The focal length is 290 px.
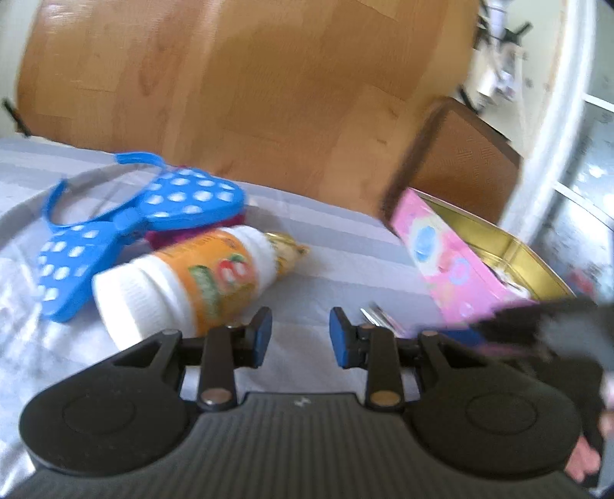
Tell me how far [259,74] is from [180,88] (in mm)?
112

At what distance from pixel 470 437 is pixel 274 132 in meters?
0.42

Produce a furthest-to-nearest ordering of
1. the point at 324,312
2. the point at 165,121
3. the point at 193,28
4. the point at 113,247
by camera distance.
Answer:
the point at 165,121, the point at 193,28, the point at 324,312, the point at 113,247

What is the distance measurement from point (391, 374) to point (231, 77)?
39.4 centimetres

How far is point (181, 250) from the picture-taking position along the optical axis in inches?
5.66

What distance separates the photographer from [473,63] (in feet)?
1.22

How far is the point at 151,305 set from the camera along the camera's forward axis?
0.352ft

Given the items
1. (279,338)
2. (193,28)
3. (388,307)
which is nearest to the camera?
(279,338)

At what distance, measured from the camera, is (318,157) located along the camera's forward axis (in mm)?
435

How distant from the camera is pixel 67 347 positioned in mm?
109

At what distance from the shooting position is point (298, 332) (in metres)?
0.19

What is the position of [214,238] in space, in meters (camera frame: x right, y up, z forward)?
(-0.050, 0.006, 0.161)

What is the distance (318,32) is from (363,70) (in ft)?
0.29

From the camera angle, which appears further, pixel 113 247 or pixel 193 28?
pixel 193 28

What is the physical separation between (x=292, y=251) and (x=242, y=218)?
46 mm

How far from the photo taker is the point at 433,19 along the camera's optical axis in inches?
12.31

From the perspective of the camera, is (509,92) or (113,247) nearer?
(113,247)

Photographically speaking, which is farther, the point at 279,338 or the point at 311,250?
the point at 311,250

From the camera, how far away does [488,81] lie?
0.37m

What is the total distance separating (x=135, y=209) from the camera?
0.17 metres

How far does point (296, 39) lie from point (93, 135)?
13.06 inches

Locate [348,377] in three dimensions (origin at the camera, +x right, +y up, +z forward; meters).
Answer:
(0.029, -0.079, 0.163)

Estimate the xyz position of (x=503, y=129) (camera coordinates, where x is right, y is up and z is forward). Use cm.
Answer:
(44.1, 25.9, 47.1)
